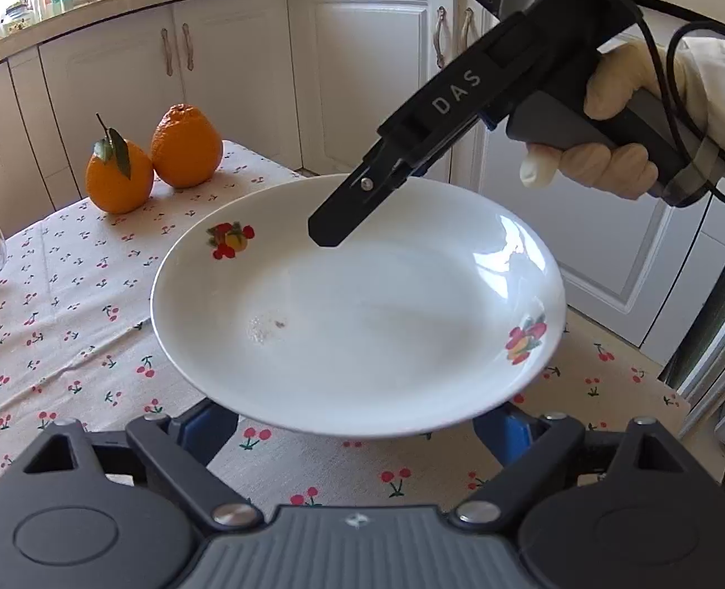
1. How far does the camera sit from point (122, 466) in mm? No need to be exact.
80
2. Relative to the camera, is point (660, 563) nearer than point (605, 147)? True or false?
true
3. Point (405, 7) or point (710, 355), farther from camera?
point (405, 7)
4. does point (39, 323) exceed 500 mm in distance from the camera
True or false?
false
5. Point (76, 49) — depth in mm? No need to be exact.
724
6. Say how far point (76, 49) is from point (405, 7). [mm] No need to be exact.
823
